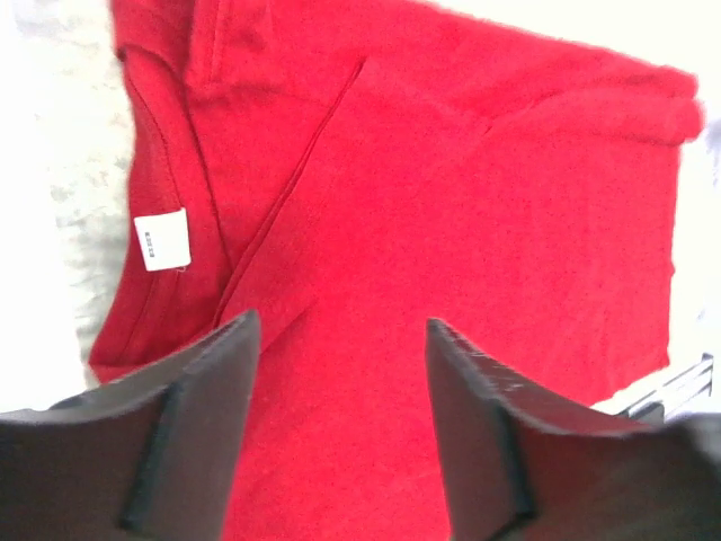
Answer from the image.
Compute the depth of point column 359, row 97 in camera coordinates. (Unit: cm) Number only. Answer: 26.6
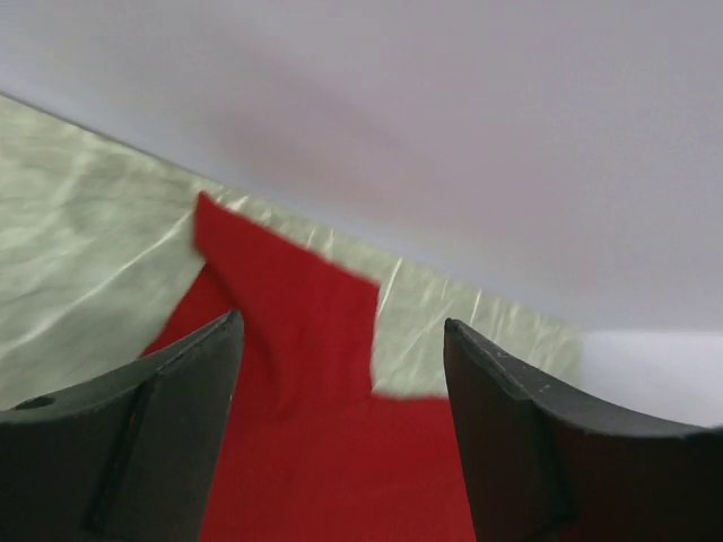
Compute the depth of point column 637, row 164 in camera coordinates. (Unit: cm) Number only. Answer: 23.6
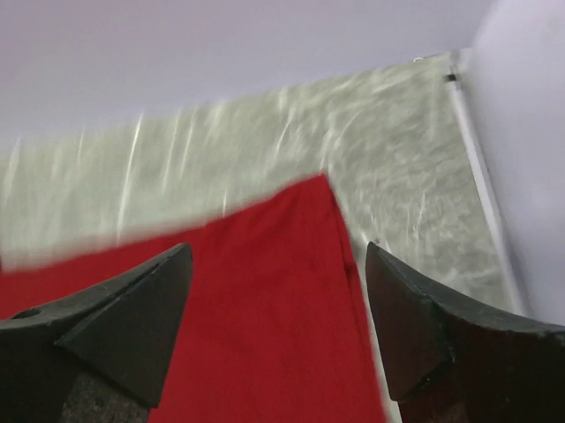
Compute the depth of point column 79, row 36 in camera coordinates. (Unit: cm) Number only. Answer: 26.5
